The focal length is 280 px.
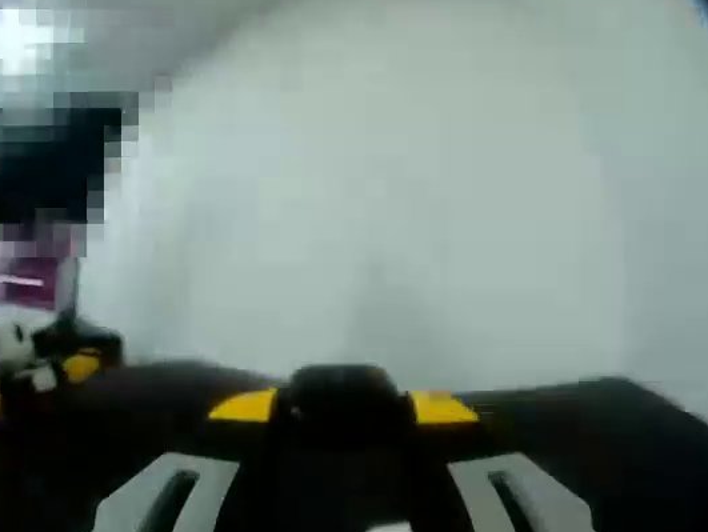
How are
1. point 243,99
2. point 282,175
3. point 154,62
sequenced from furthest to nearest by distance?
point 154,62
point 243,99
point 282,175

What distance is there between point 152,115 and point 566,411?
2.047 metres

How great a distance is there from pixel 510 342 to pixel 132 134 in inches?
83.16

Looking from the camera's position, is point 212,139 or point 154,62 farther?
point 154,62

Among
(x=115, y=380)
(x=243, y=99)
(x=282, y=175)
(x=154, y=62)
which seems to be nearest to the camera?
(x=115, y=380)

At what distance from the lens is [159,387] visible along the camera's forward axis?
48.5 cm

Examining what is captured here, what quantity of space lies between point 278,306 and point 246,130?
0.593 meters

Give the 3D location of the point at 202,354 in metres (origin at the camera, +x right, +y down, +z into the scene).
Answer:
(-0.507, 0.296, 0.816)

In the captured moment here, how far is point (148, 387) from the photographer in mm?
466

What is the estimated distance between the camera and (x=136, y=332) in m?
1.011

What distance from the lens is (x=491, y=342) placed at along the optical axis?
0.498m

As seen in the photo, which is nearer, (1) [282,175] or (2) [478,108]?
(2) [478,108]

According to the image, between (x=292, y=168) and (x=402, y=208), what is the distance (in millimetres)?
328

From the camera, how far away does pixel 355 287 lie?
0.625m

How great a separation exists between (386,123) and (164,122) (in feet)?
3.977

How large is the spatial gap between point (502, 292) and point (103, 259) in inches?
77.84

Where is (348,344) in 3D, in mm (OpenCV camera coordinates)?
(-11, 178, 621)

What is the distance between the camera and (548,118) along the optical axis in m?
0.461

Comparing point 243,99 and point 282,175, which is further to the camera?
point 243,99

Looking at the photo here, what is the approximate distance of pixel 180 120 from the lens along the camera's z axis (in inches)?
39.90

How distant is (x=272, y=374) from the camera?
69.9 centimetres

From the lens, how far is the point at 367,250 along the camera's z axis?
621 millimetres

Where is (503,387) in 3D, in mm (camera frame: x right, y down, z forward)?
(302, 243, 474)
